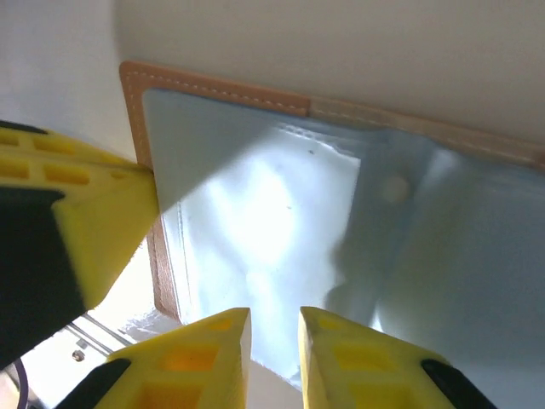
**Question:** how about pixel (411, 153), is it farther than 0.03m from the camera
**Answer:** Yep.

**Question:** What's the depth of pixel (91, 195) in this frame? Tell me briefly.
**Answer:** Maybe 0.083m.

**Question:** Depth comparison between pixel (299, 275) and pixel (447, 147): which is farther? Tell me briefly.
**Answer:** That would be pixel (299, 275).

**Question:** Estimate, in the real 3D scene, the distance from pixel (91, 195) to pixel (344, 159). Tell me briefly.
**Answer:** Around 0.062m.

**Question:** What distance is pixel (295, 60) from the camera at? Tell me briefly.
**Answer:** 0.072m or so.

